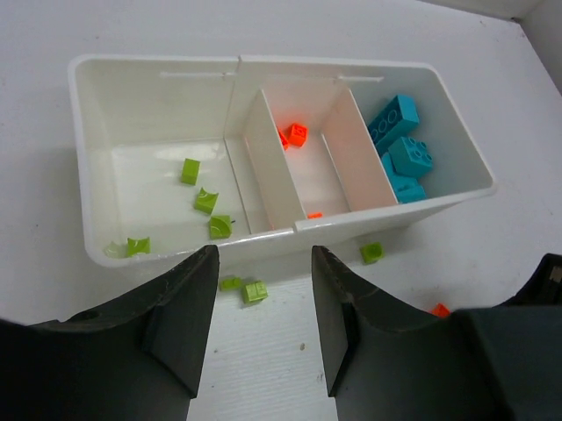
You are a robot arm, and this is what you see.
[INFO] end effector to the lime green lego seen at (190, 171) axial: 132 mm.
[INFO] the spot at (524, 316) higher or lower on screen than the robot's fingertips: Lower.
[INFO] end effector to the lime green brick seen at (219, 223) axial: 95 mm.
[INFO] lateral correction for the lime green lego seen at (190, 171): Left.
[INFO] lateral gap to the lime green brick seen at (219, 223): Left by 47 mm.
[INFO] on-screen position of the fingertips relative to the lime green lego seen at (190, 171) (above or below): Below.
